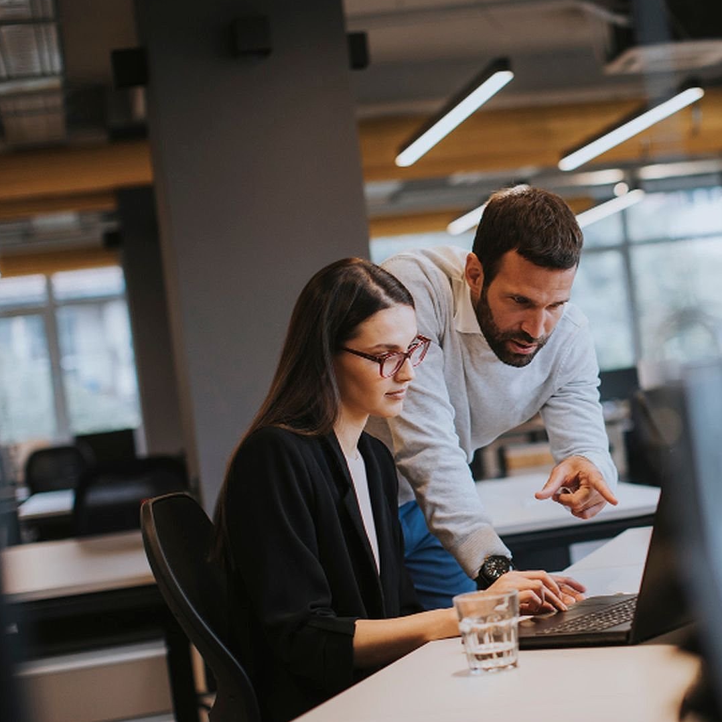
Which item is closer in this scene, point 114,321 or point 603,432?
point 603,432

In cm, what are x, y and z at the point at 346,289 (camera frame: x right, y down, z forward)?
(-2, -12, 188)

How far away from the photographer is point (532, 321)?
217cm

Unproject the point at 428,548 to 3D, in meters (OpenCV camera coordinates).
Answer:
(0.14, 0.39, 2.34)

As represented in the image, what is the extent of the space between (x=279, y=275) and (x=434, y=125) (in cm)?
319

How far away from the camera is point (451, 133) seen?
29.5 feet

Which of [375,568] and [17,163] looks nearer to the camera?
[375,568]

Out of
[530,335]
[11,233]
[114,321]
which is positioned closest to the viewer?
[530,335]

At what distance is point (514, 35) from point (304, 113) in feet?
14.2

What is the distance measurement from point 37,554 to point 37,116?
4.44 metres

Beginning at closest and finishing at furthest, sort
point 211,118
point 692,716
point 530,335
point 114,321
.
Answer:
point 692,716 → point 530,335 → point 211,118 → point 114,321

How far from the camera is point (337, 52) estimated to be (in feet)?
14.0

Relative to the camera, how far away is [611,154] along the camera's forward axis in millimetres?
10391

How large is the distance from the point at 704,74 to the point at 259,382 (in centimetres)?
667

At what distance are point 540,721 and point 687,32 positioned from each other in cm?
695

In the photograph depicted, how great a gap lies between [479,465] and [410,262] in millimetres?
5298

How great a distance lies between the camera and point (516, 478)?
4231 millimetres

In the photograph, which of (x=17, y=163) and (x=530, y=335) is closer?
(x=530, y=335)

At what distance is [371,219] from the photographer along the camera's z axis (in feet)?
45.2

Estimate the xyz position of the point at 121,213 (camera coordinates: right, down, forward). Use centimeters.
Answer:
(-203, -125, 947)

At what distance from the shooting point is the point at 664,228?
14138 millimetres

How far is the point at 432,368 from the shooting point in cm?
219

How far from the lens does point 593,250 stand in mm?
14288
